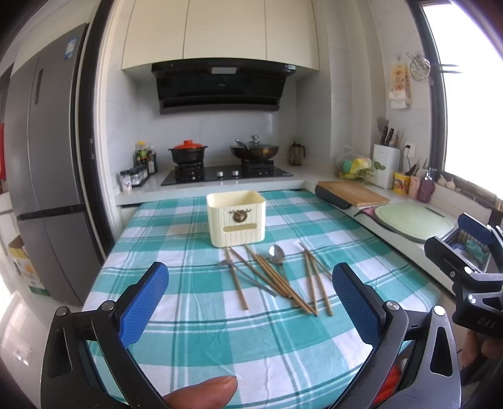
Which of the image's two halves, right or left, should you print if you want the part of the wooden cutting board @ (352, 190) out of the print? Left.
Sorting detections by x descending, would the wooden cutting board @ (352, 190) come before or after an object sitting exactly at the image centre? Before.
